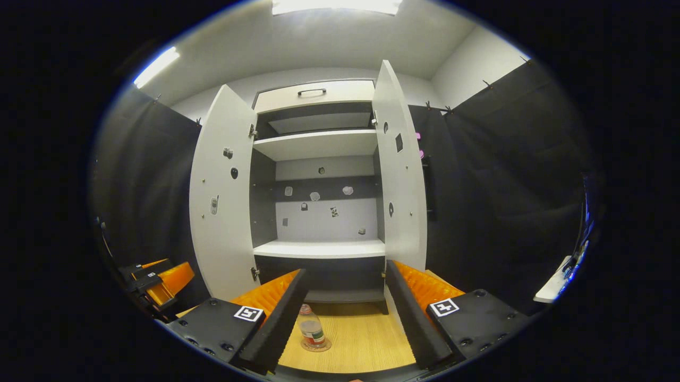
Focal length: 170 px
Q1. What's the distance from my viewpoint to point (353, 271)?
A1. 81.8 centimetres.

Q2. Tell me how far it is between point (311, 72) and point (353, 271).
A2. 226.3 centimetres.

Q3. quick check: point (390, 193) or point (311, 72) closer to cam?
A3. Point (390, 193).

Q4. Can you tell me whether point (344, 134) or point (427, 106) is closer to the camera?
A4. Point (344, 134).

